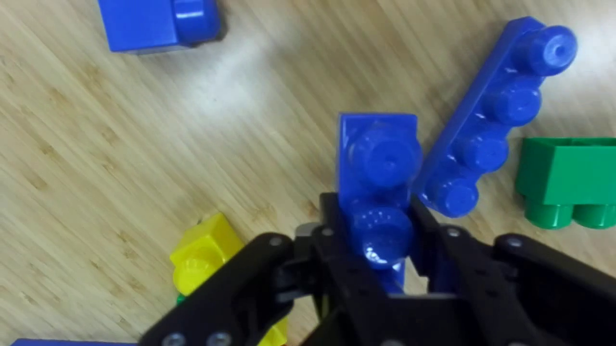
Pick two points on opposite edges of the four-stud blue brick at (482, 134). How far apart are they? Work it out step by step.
True size ~ 11.7 cm
Edge pixels: (437, 210), (549, 26)
Size in pixels = sqrt((549 - 437)**2 + (210 - 26)**2) = 215 px
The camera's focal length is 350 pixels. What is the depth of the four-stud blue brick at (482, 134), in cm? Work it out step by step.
Depth = focal length * true size / size in pixels = 350 * 11.7 / 215 = 19.0 cm
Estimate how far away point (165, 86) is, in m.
0.224
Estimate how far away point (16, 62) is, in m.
0.217
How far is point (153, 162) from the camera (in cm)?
23.7
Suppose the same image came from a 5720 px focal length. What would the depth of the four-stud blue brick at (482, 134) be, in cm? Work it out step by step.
Depth = focal length * true size / size in pixels = 5720 * 11.7 / 215 = 311.3 cm
